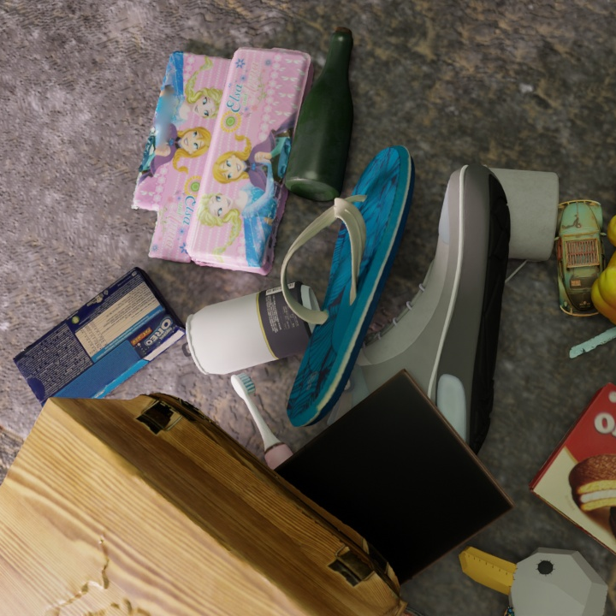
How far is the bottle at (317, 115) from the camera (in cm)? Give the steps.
Opposite edges: (345, 27), (311, 200)
Real size ≈ 17.3 cm
Size in pixels = √((345 − 311)² + (200 − 27)²) = 176 px
Focal length ≈ 790 px
Depth = focal length × real size / size in pixels = 790 × 17.3 / 176 = 77.7 cm
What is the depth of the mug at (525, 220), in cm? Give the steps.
Opposite edges: (525, 169), (525, 260)
Real size ≈ 8.3 cm
Size in pixels = 260 − 169 = 91 px
Depth = focal length × real size / size in pixels = 790 × 8.3 / 91 = 72.1 cm
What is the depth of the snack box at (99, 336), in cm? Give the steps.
Opposite edges: (34, 395), (164, 297)
Real size ≈ 15.6 cm
Size in pixels = √((164 − 34)² + (395 − 297)²) = 163 px
Depth = focal length × real size / size in pixels = 790 × 15.6 / 163 = 75.6 cm
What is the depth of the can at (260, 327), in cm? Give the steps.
Opposite edges: (185, 343), (319, 306)
Real size ≈ 12.8 cm
Size in pixels = √((319 − 185)² + (343 − 306)²) = 139 px
Depth = focal length × real size / size in pixels = 790 × 12.8 / 139 = 72.7 cm
